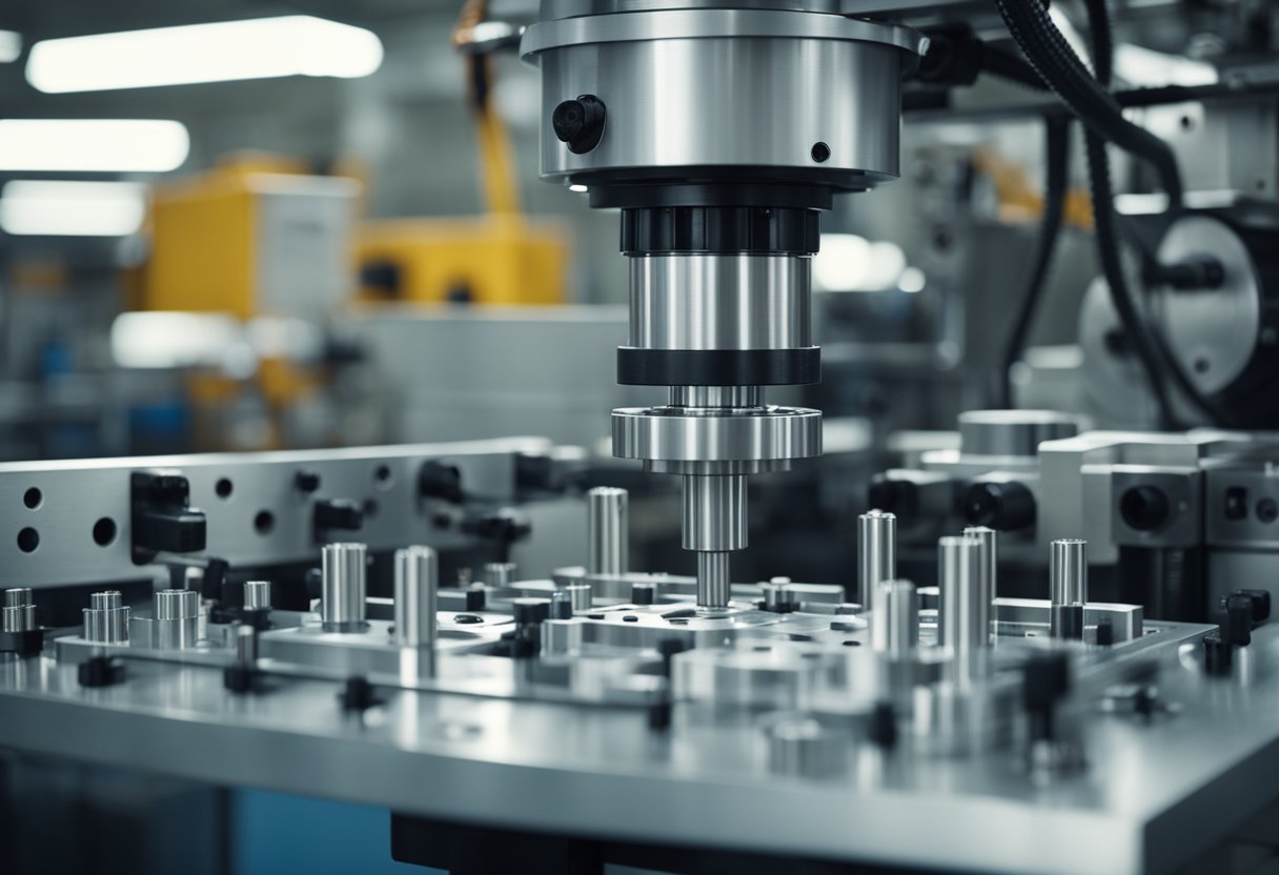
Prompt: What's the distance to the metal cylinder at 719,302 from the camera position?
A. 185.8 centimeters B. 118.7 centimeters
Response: B

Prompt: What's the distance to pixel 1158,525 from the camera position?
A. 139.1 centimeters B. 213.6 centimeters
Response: A

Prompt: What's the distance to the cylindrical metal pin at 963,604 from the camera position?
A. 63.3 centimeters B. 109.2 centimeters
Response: B

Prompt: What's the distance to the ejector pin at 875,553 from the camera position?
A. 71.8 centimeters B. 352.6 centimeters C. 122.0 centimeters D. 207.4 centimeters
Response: C

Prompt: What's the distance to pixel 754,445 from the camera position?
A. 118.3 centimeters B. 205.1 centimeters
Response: A

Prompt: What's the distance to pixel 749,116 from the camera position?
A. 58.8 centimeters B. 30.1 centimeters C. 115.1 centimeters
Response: C

